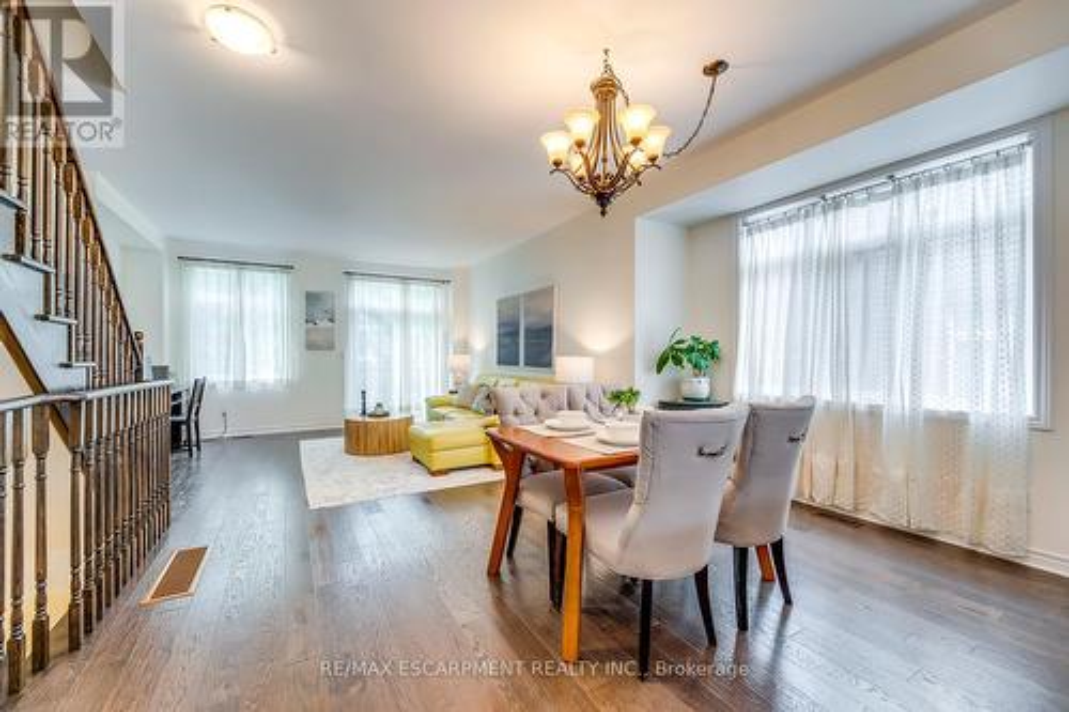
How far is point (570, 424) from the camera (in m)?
2.33
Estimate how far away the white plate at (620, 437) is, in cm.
195.7
